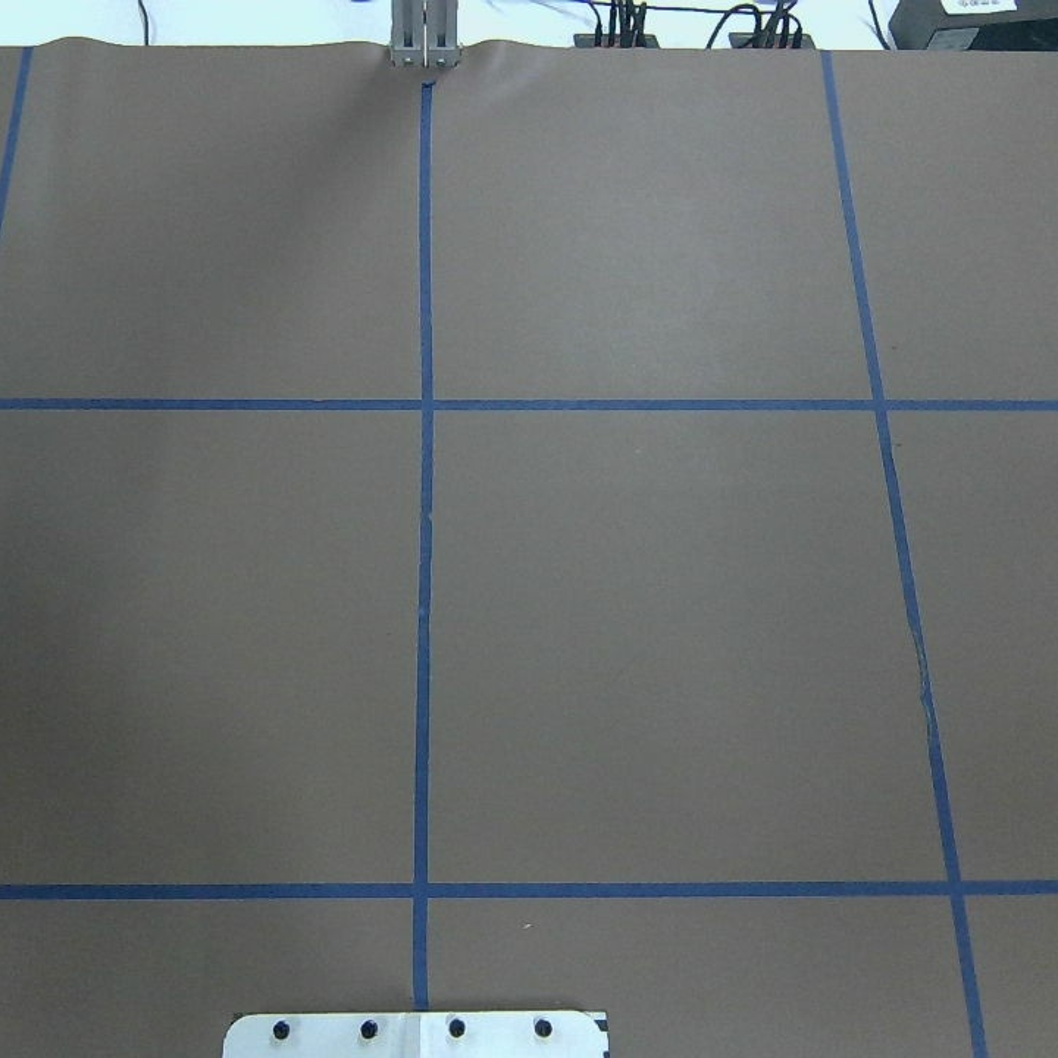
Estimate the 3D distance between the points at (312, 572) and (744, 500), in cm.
36.9
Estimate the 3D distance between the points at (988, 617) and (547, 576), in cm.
35.8
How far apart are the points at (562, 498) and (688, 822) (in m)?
0.277
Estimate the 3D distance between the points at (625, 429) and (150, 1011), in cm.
58.6
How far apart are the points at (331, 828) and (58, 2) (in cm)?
100.9
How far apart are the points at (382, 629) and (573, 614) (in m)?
0.155
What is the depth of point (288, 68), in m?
1.028
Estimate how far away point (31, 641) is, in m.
0.821
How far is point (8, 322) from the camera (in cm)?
92.8
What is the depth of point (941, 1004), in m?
0.734
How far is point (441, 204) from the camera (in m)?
0.977
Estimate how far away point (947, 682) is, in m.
0.816
